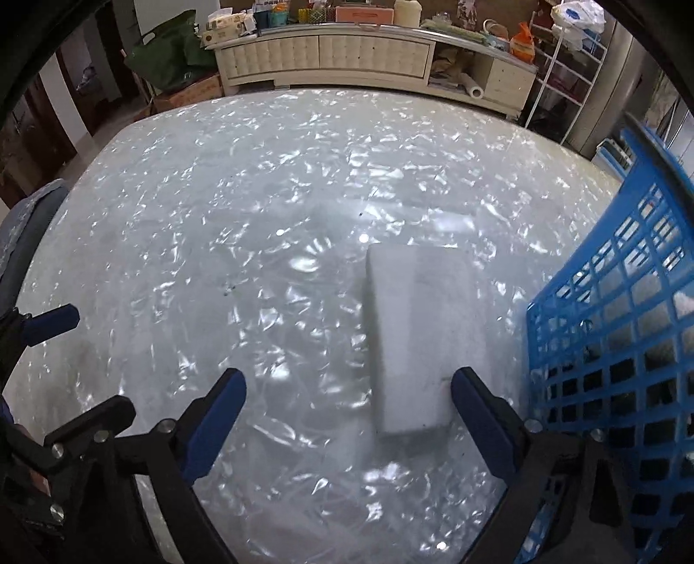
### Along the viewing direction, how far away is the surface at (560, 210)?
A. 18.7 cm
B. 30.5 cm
A. 18.7 cm

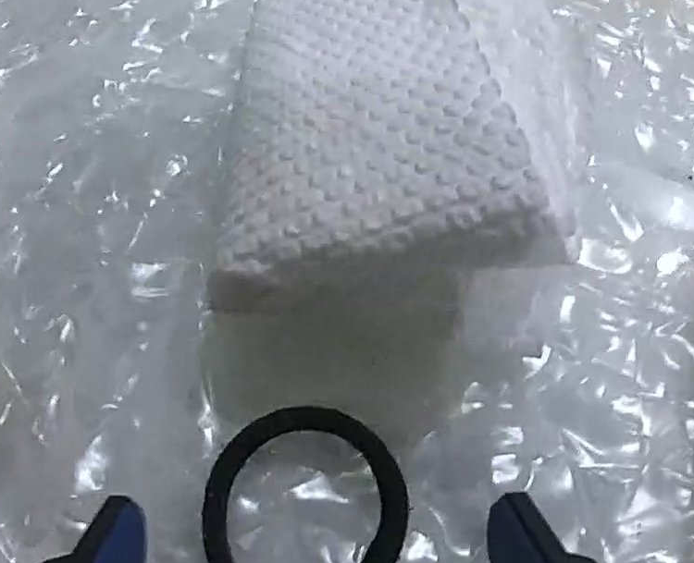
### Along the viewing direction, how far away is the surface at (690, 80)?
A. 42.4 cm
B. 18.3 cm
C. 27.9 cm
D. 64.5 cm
B. 18.3 cm

